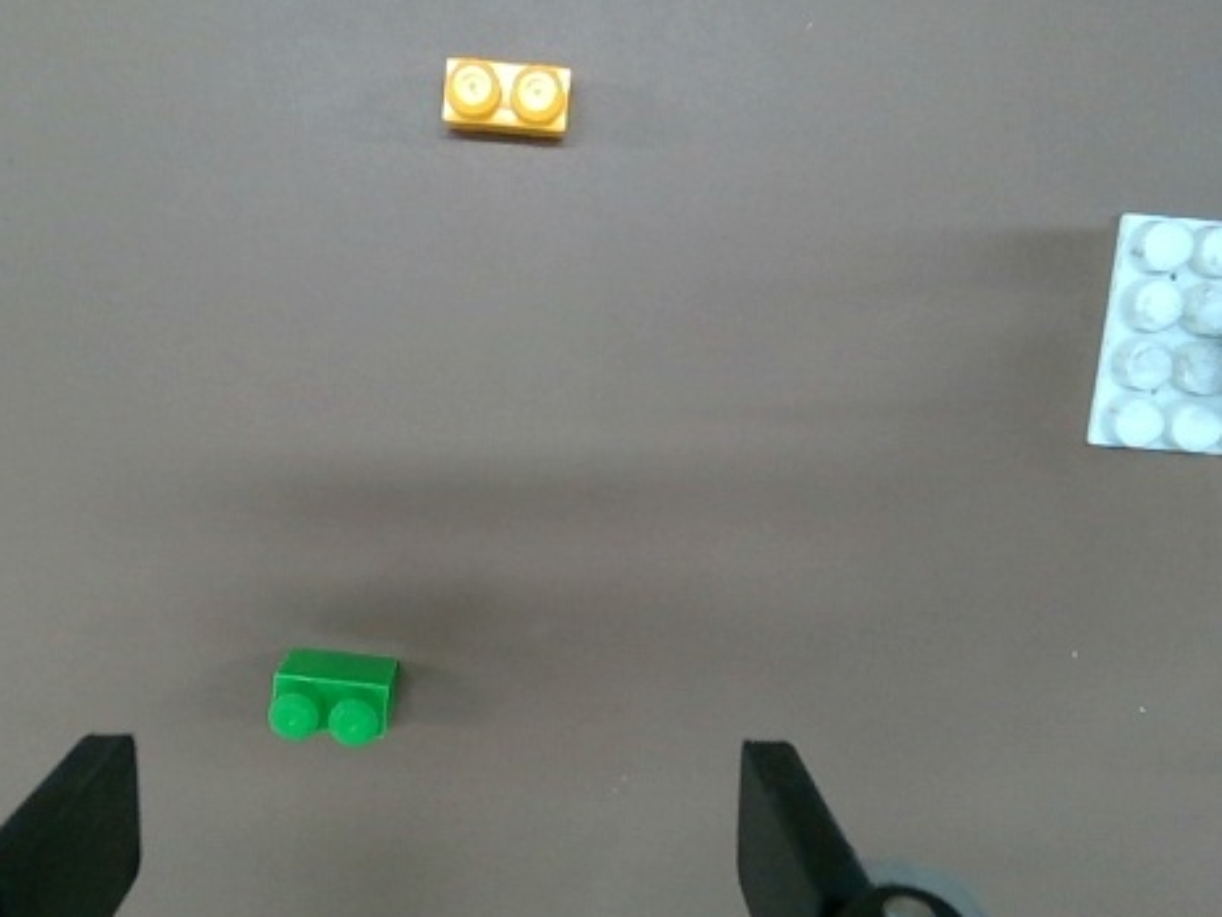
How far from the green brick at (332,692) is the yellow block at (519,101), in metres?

0.323

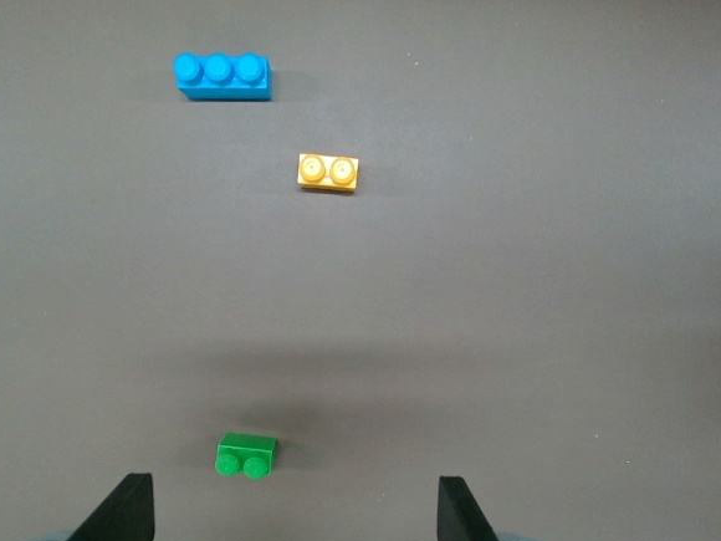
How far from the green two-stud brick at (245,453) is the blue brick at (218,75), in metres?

0.404

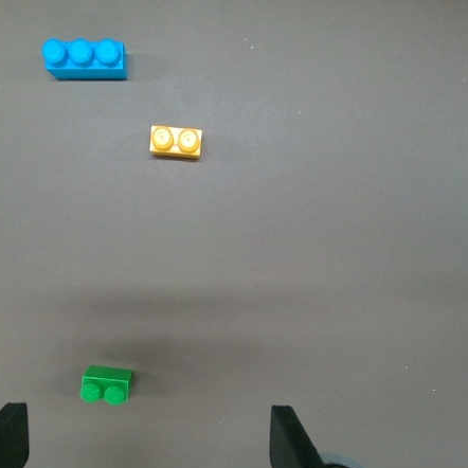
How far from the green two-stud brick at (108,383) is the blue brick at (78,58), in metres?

0.404

